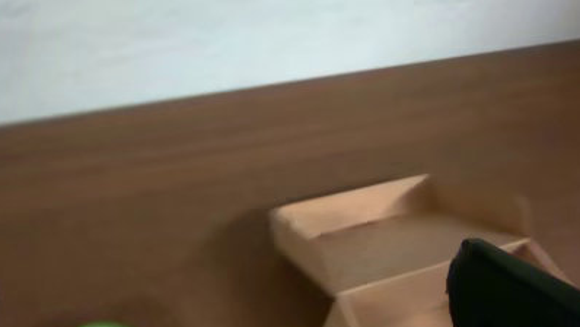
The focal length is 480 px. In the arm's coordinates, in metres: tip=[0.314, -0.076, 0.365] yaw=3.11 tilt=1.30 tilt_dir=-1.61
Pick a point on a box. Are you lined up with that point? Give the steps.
Box: at (370, 238)
Where the gripper would land if lowered vertically: below the image
Gap right in the image ~ 0.154 m
Gap up in the image ~ 0.216 m
Image right, in the arm's axes = (cos(yaw), sin(yaw)) = (cos(3.11), sin(3.11)) = (-1.000, 0.032)
Image up, in the arm's axes = (-sin(yaw), cos(yaw)) = (-0.032, -1.000)
Move = gap right * image right + gap up * image up = 0.154 * (-1.000, 0.032) + 0.216 * (-0.032, -1.000) = (-0.161, -0.211) m
Goal = tip + move = (0.314, -0.076) + (-0.161, -0.211) = (0.153, -0.287) m
Distance to move = sqrt((-0.161)**2 + (-0.211)**2) = 0.265 m
Lined up (within 0.02 m)? 0.265 >= 0.02, so no
